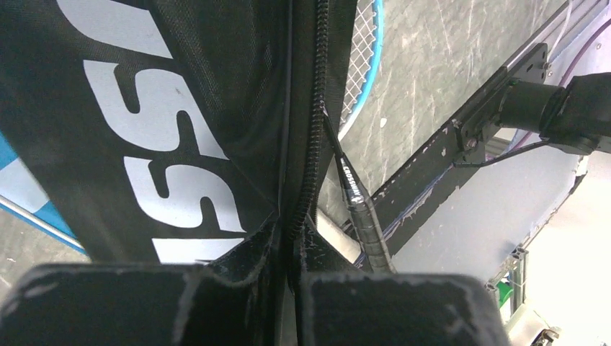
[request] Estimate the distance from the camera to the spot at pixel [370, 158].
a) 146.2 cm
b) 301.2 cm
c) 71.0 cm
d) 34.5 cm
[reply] d) 34.5 cm
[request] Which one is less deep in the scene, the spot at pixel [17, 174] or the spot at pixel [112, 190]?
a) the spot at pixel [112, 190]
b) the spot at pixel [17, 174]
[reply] b) the spot at pixel [17, 174]
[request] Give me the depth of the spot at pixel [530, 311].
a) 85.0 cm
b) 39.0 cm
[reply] a) 85.0 cm
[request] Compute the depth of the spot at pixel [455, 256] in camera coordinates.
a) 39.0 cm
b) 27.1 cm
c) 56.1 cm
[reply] c) 56.1 cm
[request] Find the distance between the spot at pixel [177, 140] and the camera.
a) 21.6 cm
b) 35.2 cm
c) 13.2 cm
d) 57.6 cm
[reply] a) 21.6 cm
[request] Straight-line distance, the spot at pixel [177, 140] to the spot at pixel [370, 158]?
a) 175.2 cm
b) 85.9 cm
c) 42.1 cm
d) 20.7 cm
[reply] d) 20.7 cm
